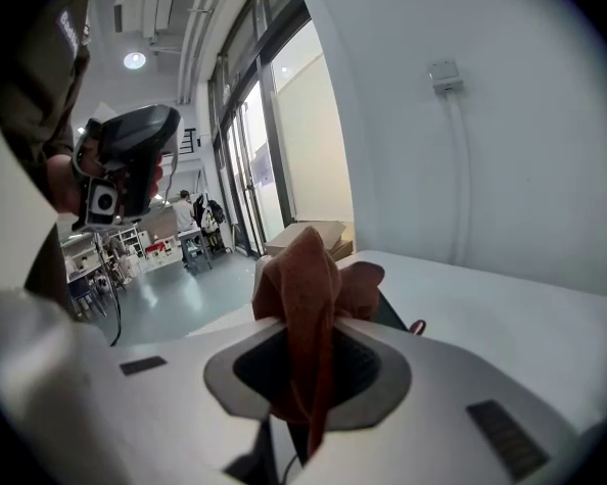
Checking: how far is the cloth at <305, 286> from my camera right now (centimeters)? 10.0
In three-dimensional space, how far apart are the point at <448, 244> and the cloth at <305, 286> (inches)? 19.4
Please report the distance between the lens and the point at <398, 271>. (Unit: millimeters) 346
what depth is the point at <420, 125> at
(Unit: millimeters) 305
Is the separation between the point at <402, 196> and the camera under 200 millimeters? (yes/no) no
